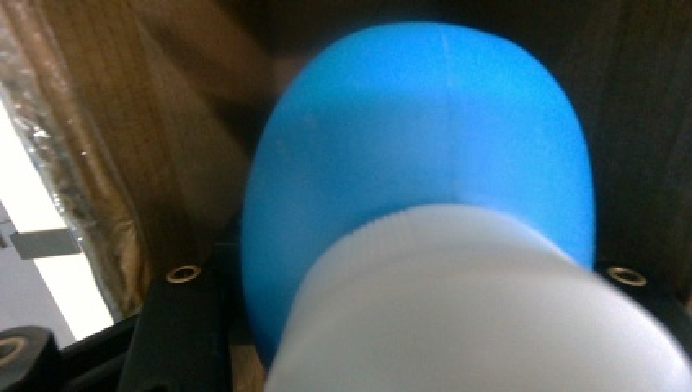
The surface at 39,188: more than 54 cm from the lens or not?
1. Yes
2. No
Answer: 2
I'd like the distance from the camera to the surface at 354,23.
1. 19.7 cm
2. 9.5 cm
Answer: 1
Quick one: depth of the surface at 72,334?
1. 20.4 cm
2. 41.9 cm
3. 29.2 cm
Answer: 3
